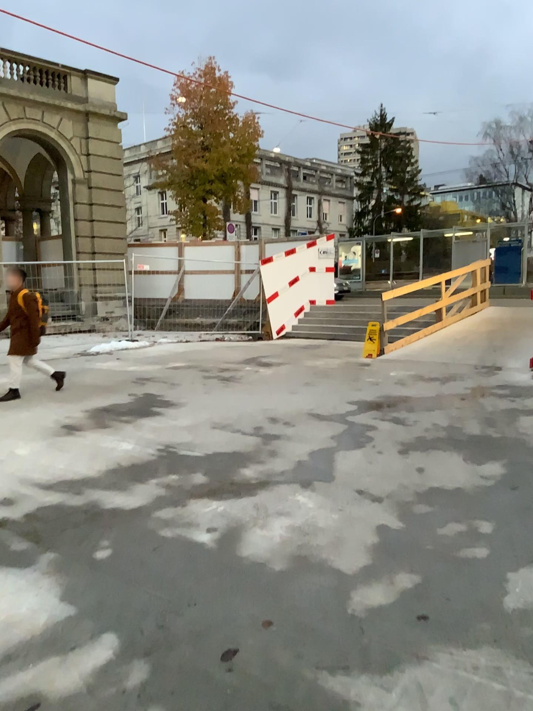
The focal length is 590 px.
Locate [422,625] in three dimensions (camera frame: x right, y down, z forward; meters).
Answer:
(0.64, 1.13, 2.41)

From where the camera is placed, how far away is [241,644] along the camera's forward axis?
2.34 m

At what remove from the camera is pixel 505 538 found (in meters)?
3.14

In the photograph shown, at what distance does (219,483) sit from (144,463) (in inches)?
31.1

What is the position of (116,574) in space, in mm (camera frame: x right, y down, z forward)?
(-736, 1124, 2920)

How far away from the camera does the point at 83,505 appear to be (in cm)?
384

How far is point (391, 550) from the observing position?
3.07m

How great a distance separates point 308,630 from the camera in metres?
2.41

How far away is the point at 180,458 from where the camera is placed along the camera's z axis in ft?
15.7

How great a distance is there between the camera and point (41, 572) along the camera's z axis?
9.80 ft

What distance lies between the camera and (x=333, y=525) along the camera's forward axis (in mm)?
3412

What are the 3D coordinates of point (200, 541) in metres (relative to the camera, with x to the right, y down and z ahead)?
(-0.36, 1.07, 3.25)

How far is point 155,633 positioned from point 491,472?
265 centimetres

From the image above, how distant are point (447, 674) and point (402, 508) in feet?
4.95

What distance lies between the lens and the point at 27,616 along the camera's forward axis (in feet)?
8.54
